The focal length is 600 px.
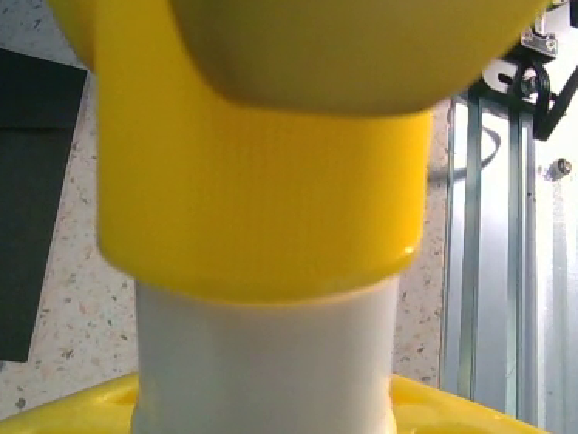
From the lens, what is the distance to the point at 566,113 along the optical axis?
37.7 centimetres

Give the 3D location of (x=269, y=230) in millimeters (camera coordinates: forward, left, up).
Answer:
(41, 1, -1)

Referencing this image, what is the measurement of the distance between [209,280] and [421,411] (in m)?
0.046

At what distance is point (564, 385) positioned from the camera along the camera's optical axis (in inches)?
13.16

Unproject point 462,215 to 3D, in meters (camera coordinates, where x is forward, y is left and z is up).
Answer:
(0.329, -0.093, 0.001)

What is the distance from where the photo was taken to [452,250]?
0.321 m

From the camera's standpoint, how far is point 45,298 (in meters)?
0.235

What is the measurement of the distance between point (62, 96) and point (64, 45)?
25 mm

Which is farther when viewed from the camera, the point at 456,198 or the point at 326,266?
the point at 456,198

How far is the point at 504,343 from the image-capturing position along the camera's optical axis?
0.324 m

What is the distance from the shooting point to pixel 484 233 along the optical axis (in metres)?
0.333

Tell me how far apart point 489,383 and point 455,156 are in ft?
0.391

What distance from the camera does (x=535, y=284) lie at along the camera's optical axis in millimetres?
340

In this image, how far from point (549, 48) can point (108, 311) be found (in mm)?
300

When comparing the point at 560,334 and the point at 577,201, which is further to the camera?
the point at 577,201

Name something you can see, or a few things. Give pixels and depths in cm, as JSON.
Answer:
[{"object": "glue stick", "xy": [268, 397], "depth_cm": 4.9}]

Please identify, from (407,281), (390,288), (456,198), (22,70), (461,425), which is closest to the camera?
(390,288)

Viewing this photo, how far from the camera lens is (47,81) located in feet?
0.817
